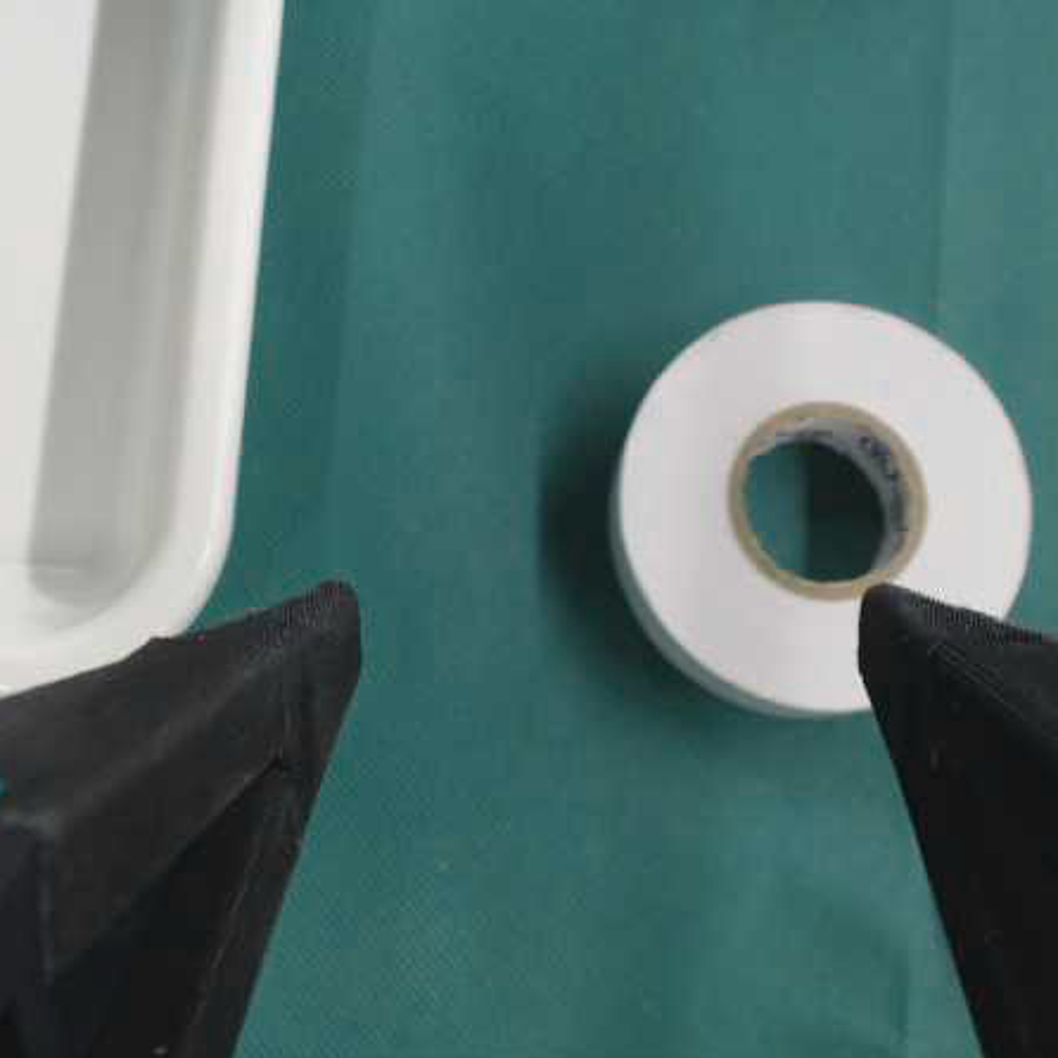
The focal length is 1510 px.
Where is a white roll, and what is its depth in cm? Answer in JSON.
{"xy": [848, 378], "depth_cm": 27.6}
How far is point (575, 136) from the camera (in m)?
0.298
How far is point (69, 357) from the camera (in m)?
0.279
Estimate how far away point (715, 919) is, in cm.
27.2
